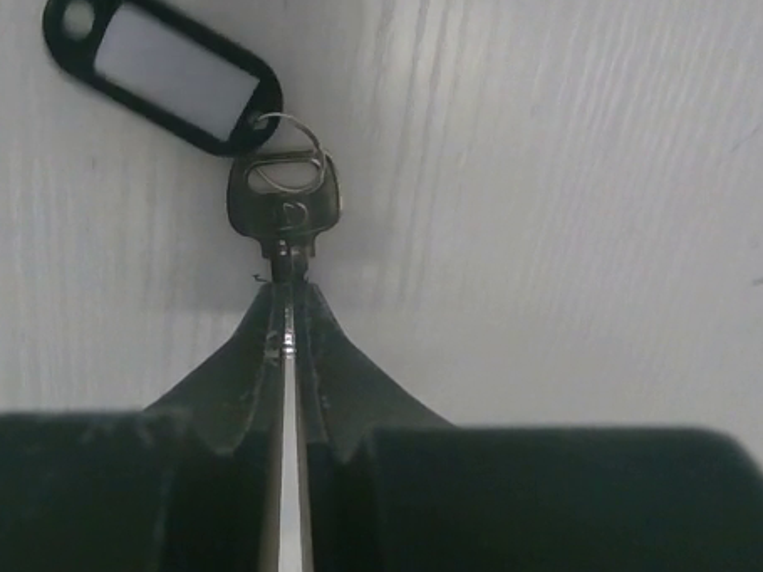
Is the black-tagged key at [287, 198] beyond where the jaws end up after a 2 centimeters advance along their pointing direction?
Answer: no
Does the extended centerline of the gripper come within 5 centimeters of the black-tagged key at [287, 198]?
Answer: yes
